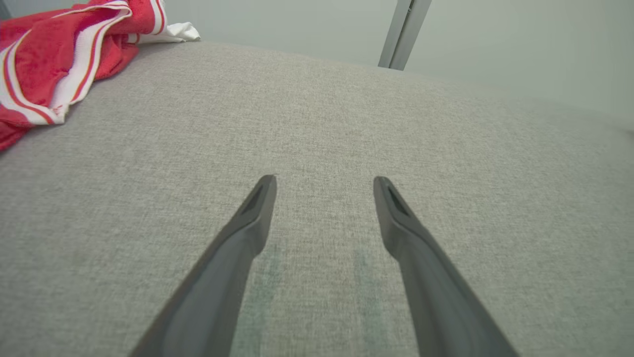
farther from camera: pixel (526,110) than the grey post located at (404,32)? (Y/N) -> N.
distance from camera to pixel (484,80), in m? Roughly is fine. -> Around 0.68 metres.
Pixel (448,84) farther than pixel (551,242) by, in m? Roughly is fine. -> Around 0.18 metres.
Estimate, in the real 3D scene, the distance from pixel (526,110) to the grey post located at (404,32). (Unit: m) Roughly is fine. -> Around 0.40 metres.
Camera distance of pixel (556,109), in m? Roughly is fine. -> Around 0.35 metres.
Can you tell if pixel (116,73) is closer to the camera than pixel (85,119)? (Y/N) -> N.
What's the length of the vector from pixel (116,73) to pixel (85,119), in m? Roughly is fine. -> Around 0.08 metres.
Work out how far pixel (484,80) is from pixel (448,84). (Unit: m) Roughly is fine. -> Around 0.47 metres.
